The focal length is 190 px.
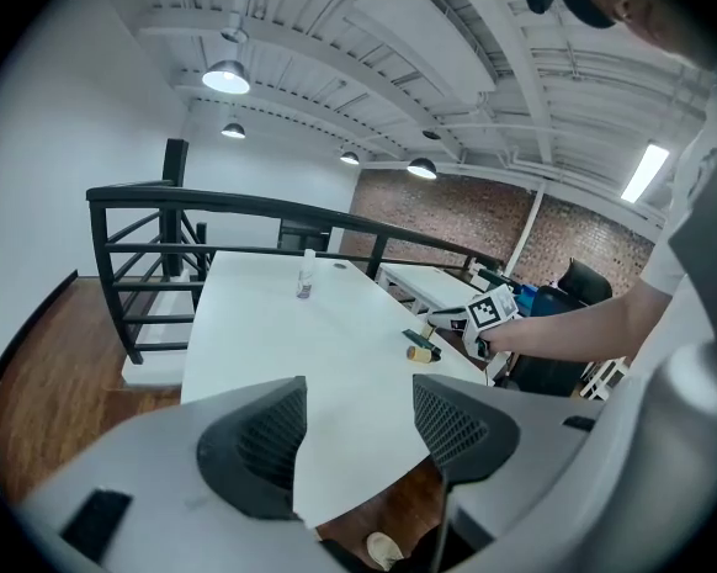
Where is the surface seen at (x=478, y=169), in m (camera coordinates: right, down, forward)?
(2.418, -2.355, 2.974)

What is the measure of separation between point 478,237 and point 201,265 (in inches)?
200.43

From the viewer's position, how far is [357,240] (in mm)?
6165

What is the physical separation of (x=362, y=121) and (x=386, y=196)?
226.8cm

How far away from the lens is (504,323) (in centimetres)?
31.0

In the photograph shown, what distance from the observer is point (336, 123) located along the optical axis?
3.34 meters

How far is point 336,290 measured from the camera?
627 mm

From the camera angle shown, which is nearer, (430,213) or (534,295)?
(534,295)

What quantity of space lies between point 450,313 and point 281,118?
20.544 ft

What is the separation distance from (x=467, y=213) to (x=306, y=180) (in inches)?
180.37

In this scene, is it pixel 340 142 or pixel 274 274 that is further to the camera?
pixel 340 142

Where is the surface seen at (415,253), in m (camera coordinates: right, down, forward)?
(1.448, -0.842, 4.540)

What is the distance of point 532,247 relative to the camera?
8.138 feet

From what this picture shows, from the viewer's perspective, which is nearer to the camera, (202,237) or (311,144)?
(202,237)

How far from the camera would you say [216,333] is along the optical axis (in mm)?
307

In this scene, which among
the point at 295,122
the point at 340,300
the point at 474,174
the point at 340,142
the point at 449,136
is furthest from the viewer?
the point at 340,142

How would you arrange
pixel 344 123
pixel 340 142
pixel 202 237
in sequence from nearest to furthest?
pixel 202 237, pixel 344 123, pixel 340 142

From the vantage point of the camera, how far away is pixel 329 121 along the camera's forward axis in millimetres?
3236

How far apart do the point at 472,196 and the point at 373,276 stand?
3606mm

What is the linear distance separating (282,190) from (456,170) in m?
4.64

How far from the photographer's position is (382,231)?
107.3 cm

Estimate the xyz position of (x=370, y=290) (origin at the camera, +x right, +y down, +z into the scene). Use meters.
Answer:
(0.045, 0.014, 0.706)

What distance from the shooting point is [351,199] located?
630.1cm
